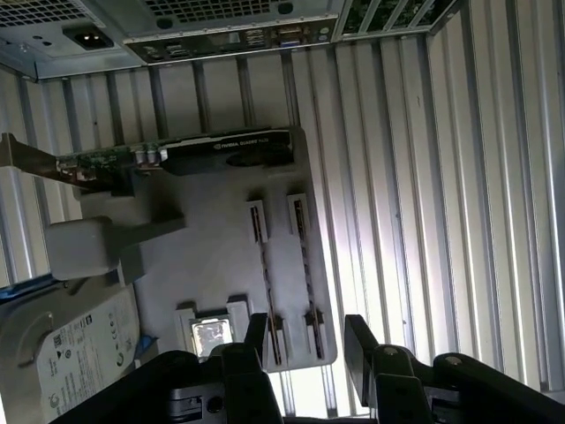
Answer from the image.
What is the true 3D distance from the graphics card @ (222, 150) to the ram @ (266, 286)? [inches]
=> about 5.2 in
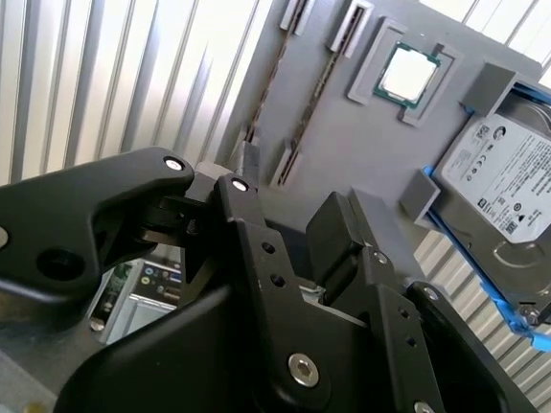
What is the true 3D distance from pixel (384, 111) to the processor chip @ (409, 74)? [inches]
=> about 1.3 in
